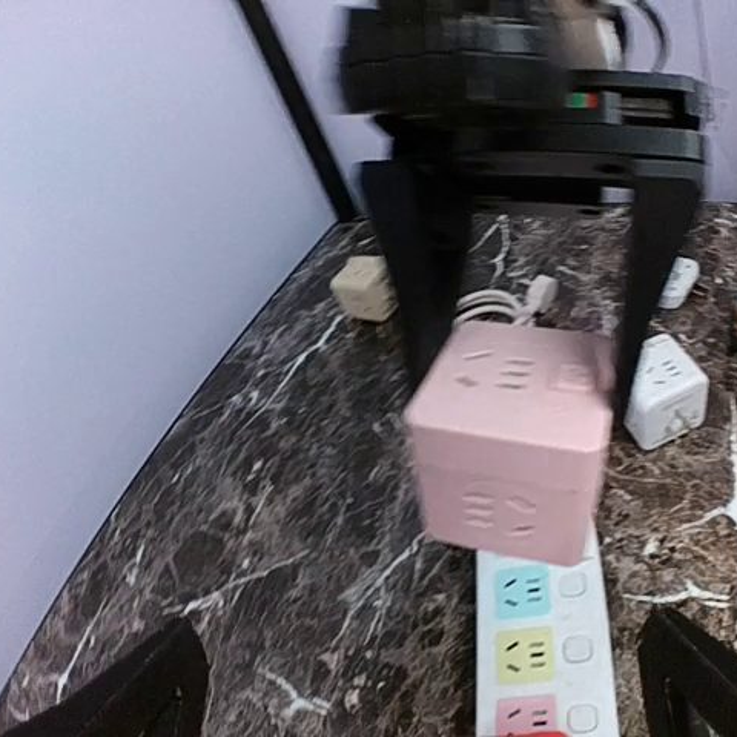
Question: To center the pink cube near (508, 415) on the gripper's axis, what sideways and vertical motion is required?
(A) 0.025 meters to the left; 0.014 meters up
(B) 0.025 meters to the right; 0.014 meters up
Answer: (B)

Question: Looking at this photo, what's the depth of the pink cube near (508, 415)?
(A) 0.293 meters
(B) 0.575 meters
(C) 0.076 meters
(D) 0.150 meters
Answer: (D)

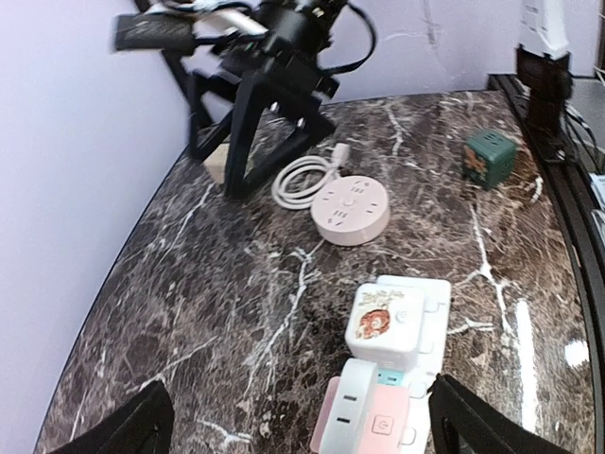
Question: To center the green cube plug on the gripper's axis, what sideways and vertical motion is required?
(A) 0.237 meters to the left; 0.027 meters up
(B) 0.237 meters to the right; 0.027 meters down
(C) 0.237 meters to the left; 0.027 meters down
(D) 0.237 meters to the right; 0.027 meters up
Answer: (D)

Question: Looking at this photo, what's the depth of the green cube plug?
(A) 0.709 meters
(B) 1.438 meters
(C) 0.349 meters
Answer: (C)

